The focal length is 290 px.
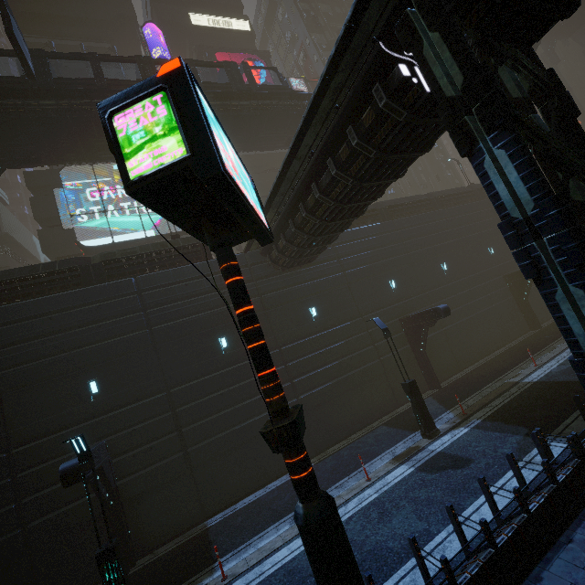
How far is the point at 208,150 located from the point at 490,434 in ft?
44.9

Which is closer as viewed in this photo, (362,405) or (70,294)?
(70,294)

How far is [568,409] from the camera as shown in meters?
11.0

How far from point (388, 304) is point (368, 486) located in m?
12.0

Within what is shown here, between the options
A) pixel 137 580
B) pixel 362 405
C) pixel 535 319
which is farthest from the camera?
pixel 535 319

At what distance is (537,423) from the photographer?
1080cm

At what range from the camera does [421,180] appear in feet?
132

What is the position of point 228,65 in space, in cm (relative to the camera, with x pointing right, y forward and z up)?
(-478, 2200, 1708)

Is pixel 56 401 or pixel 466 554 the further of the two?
pixel 56 401

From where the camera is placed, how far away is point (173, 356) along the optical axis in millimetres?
14648

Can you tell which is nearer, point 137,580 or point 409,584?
point 409,584

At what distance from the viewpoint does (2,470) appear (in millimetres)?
11289

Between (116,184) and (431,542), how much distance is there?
104ft

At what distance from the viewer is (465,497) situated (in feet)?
27.9

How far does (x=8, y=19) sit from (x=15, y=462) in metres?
20.4

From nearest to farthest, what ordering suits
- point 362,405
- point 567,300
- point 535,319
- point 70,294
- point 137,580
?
point 567,300
point 137,580
point 70,294
point 362,405
point 535,319

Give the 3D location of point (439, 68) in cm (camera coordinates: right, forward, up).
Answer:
(322, 642, 493)

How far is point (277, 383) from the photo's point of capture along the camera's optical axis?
3.93 meters

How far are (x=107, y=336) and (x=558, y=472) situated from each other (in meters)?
16.9

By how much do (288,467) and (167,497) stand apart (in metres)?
12.7

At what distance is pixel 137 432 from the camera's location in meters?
13.1

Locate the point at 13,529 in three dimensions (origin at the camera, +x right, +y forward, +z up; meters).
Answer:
(-10.58, 11.08, -8.98)

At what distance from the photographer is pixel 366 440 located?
15086 mm
